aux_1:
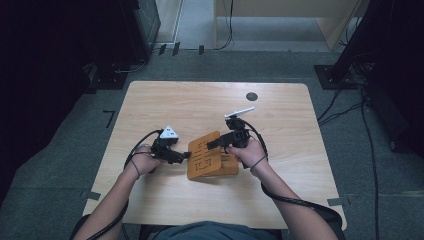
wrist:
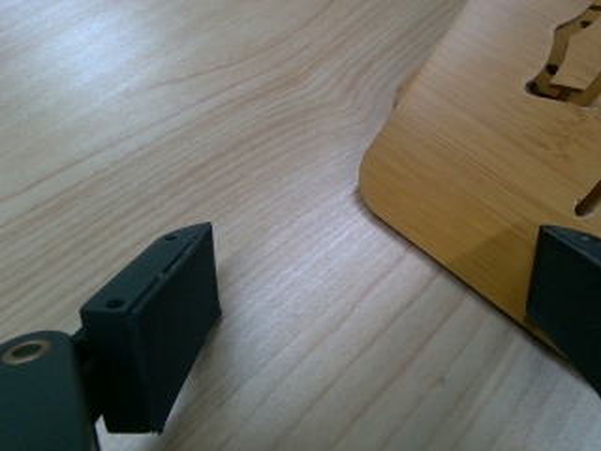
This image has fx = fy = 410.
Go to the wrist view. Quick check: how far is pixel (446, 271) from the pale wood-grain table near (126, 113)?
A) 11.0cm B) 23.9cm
A
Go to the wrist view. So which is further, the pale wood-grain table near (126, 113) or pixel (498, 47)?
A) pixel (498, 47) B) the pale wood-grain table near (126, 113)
B
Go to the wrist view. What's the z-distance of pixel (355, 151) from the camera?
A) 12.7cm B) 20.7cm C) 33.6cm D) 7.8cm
A
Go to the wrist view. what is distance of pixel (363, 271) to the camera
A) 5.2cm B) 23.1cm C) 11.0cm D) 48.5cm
C
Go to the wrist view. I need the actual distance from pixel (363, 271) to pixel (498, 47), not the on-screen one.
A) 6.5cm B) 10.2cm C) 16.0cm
A
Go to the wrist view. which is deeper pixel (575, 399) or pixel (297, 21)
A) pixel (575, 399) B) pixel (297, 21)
B
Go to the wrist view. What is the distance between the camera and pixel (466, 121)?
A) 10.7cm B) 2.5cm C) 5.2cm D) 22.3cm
A
